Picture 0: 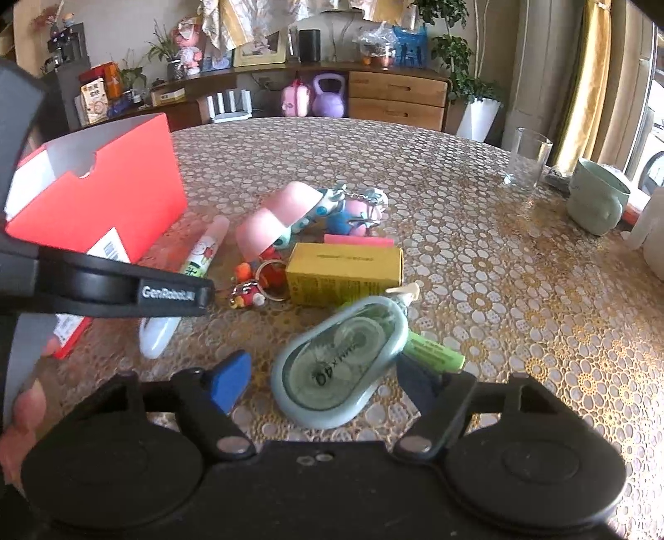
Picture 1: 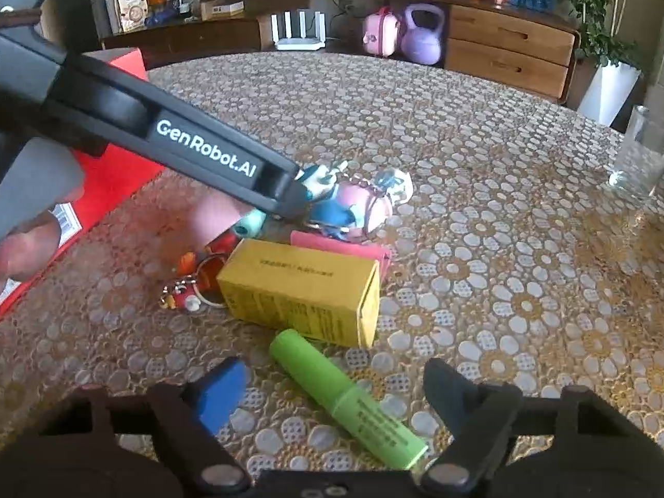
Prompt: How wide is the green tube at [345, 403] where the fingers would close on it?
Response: 17 mm, roughly.

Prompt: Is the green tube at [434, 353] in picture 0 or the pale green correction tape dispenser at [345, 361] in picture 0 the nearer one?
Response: The pale green correction tape dispenser sits closer.

